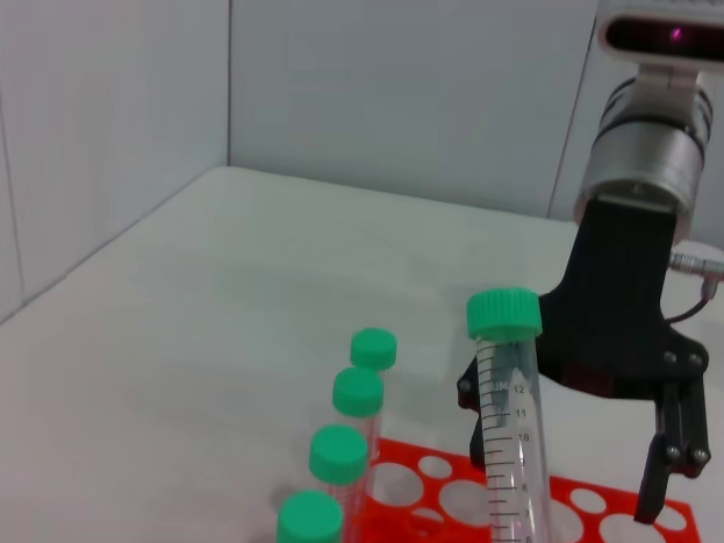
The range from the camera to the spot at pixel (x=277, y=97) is 81 centimetres.
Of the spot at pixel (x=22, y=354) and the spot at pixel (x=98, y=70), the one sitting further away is the spot at pixel (x=98, y=70).
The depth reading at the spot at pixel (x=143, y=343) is 50 centimetres.
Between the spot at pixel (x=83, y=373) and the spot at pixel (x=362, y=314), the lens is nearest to the spot at pixel (x=83, y=373).
